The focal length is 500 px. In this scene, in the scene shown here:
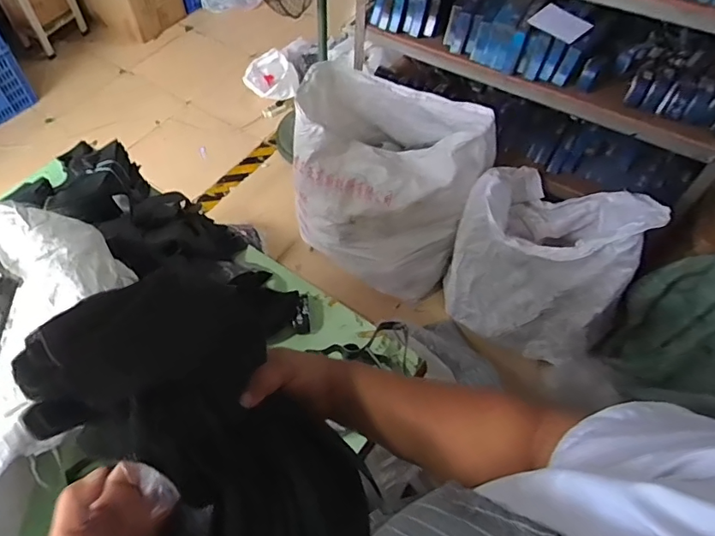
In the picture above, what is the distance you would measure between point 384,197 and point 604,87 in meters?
0.64

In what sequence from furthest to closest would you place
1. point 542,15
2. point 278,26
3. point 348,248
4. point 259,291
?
point 278,26 > point 348,248 > point 542,15 > point 259,291

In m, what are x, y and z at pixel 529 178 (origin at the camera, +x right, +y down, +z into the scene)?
(0.525, -0.276, 1.602)

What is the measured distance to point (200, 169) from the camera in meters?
2.34

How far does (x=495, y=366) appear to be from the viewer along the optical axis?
174.5 centimetres

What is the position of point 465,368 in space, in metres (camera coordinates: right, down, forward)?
(0.307, 0.292, 1.479)

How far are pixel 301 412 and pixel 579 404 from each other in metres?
1.43

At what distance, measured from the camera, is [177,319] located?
0.41 metres

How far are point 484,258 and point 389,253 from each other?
13.00 inches

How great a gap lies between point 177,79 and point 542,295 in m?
2.08

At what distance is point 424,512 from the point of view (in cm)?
31.5

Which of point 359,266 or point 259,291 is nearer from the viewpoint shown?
point 259,291

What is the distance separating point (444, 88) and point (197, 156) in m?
1.22

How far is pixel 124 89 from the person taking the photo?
2.51 meters

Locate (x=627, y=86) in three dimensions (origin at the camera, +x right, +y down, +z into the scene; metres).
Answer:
(0.664, -0.450, 1.316)

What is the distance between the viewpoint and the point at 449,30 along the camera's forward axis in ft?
4.73

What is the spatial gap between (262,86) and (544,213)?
4.840 feet

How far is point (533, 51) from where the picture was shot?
1.38 meters

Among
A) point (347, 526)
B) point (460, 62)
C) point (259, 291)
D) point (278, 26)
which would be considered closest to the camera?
point (347, 526)

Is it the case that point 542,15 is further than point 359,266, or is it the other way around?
point 359,266

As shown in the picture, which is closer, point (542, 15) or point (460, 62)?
point (542, 15)

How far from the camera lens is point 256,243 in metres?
1.91

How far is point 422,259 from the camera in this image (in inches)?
70.89
